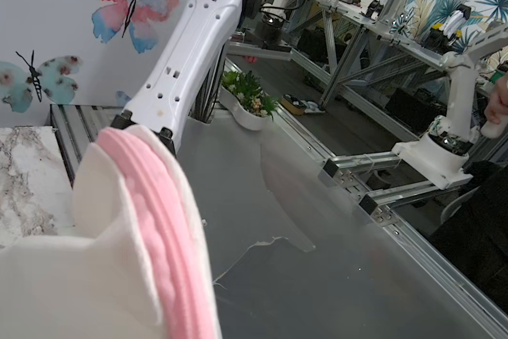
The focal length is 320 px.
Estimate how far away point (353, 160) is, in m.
0.75
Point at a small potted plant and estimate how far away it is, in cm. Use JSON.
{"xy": [251, 104], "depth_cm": 75.1}
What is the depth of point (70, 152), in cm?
53.0
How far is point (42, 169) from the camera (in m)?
0.48
